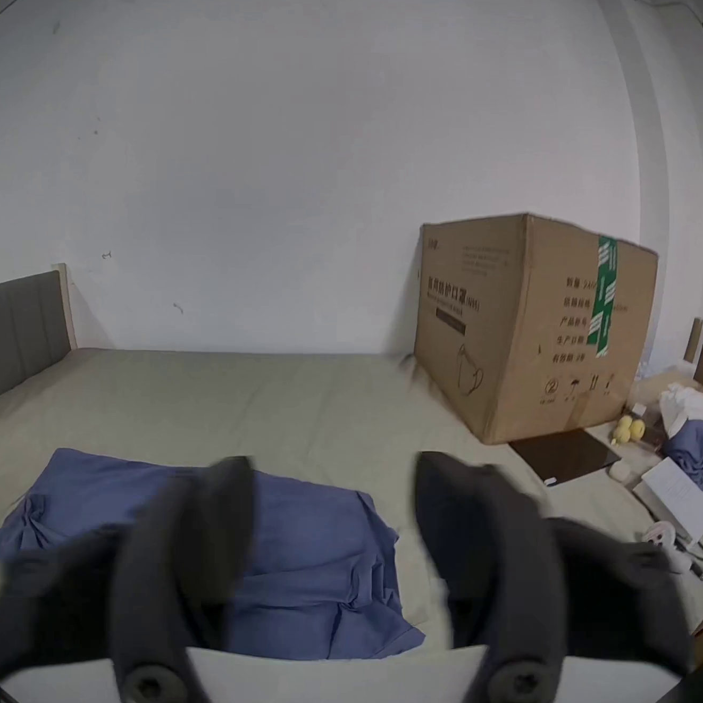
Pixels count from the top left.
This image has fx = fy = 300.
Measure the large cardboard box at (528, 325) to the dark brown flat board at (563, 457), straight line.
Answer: About 32.4 cm.
